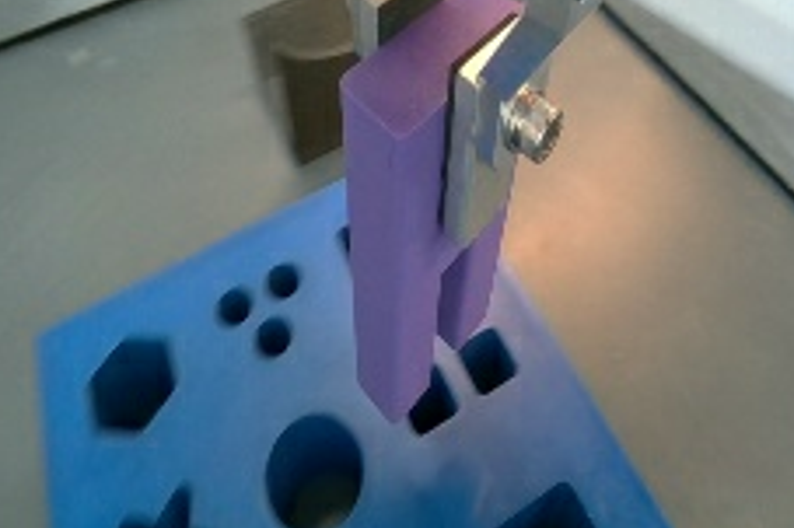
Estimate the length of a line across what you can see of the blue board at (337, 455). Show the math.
Real size ≈ 25.2 cm
Edges: (48, 459), (621, 452)
Apparent size = √((621 - 48)² + (459 - 452)²) = 573 px
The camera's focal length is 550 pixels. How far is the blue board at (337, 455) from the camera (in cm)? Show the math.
Depth = focal length × real size / apparent size = 550 × 25.2 / 573 = 24.2 cm
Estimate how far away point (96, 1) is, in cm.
48.8
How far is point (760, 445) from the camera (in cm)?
28.8
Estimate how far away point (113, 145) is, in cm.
41.0
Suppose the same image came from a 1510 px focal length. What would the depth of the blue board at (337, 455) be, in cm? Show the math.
Depth = focal length × real size / apparent size = 1510 × 25.2 / 573 = 66.4 cm
